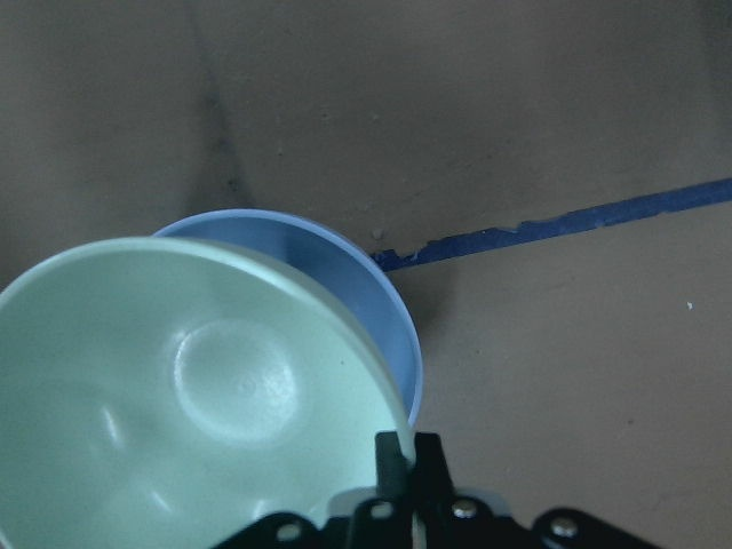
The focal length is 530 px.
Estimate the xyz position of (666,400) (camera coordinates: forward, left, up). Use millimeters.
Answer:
(260, -144, -64)

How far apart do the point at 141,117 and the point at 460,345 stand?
185 mm

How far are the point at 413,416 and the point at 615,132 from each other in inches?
5.92

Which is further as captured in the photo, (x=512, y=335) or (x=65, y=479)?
(x=512, y=335)

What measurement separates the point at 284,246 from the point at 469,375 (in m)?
0.116

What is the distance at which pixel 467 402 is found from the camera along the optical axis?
270mm

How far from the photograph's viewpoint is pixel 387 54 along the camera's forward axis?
0.738 ft

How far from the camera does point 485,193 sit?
0.238 m

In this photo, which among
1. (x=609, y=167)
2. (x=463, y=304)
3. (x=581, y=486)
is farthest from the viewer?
(x=581, y=486)

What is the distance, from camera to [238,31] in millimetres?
227

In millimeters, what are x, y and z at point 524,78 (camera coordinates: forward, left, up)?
(223, -64, 81)

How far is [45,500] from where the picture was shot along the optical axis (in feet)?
0.547

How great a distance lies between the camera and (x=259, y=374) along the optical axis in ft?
0.616

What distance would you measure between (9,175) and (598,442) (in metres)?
0.322

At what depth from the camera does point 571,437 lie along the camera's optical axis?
270 mm

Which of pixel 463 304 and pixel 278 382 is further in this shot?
pixel 463 304

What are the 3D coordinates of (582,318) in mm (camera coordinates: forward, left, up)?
(251, -100, -23)

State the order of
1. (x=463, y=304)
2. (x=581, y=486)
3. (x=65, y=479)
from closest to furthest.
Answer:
(x=65, y=479) → (x=463, y=304) → (x=581, y=486)

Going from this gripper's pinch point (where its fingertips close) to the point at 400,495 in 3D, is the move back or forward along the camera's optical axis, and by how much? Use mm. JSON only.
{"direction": "back", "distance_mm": 39}

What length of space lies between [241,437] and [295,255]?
74mm

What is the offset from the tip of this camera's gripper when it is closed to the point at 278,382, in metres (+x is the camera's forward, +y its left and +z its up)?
(0.027, 0.044, 0.020)

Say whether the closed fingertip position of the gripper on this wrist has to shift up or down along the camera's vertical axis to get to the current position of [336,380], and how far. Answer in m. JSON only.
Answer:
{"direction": "up", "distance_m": 0.024}

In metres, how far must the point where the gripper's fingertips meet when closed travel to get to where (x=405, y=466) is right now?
0.026

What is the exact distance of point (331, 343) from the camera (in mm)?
168

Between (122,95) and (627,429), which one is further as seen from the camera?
(627,429)

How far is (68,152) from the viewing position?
0.821 feet

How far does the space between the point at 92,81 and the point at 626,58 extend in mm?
233
